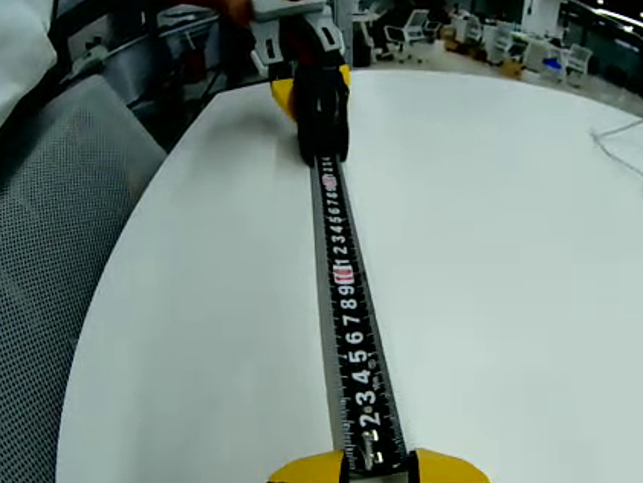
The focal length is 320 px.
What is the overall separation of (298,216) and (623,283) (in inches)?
9.80

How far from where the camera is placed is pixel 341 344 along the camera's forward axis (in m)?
0.142

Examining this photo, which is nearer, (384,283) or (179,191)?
(384,283)

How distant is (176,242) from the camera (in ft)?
0.745

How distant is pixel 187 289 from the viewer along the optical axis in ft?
0.628

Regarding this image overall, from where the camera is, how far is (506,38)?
2.685 meters

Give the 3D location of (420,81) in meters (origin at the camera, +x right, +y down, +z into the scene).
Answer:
(0.156, -0.282, 0.492)

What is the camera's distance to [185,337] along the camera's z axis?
0.165 metres

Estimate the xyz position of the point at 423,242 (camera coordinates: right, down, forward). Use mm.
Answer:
(65, 0, 201)

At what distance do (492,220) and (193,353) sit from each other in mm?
216

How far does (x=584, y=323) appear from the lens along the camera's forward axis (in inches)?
5.57

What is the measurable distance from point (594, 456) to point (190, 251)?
274 millimetres

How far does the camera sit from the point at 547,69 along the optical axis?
277.6 centimetres

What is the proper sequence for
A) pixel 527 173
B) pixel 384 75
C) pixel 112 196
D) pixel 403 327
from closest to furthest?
pixel 403 327 → pixel 527 173 → pixel 112 196 → pixel 384 75

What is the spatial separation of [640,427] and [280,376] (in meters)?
0.201

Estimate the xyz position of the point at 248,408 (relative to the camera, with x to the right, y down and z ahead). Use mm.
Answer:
(-37, 75, 133)

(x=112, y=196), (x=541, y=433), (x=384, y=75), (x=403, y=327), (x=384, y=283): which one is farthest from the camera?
(x=384, y=75)

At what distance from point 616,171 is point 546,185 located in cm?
17.2

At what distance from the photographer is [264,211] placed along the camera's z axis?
240 millimetres

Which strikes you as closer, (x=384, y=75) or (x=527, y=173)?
(x=527, y=173)

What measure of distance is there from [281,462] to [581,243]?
0.250 metres

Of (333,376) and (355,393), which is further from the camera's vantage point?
(333,376)

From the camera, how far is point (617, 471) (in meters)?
0.075
